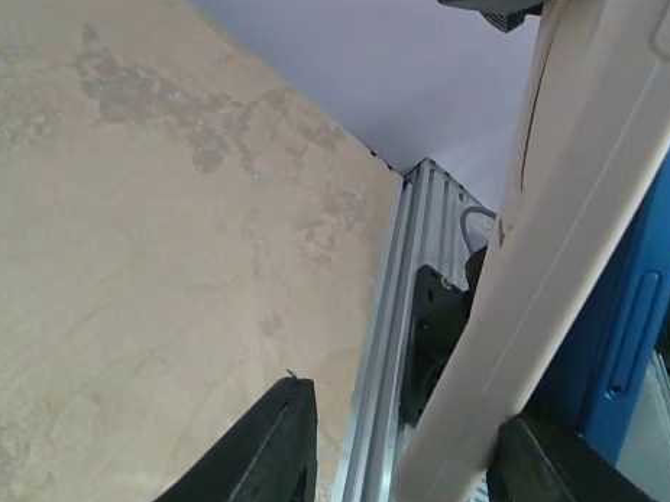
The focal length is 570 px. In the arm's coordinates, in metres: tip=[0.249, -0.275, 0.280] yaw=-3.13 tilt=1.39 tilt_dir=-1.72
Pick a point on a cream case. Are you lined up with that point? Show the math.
Cream case: at (578, 220)
Where the gripper would land if it went straight down: (399, 407)
Offset right in the picture ≈ -0.007 m (measured in the arm's xy plane; from this camera angle, the point appears right of the landing spot)
Offset up in the picture ≈ 0.004 m
Picture right, in the arm's axes = (cos(yaw), sin(yaw)) = (cos(-3.13), sin(-3.13)) = (-1.000, -0.012)
Picture up, in the arm's axes = (-sin(yaw), cos(yaw)) = (0.012, -1.000)
Move = offset right × picture right + offset up × picture up = -0.007 × (-1.000, -0.012) + 0.004 × (0.012, -1.000) = (0.007, -0.004) m
Goal = tip + move = (0.249, -0.275) + (0.007, -0.004) = (0.256, -0.279) m
Distance to move = √(0.007² + (-0.004)²) = 0.008 m
Lined up (within 0.02 m)? 0.008 < 0.02, so yes
